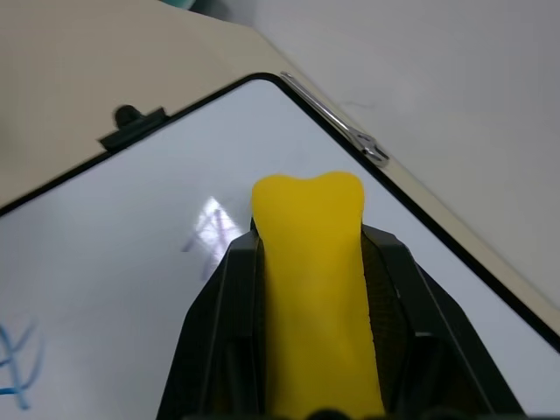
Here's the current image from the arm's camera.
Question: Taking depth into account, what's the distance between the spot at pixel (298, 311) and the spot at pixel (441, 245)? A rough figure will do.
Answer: Roughly 7 cm.

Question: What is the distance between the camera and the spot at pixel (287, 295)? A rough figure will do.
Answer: About 9 cm.

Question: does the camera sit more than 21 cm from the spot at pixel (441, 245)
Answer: no

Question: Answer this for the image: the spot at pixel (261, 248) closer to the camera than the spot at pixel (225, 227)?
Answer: yes

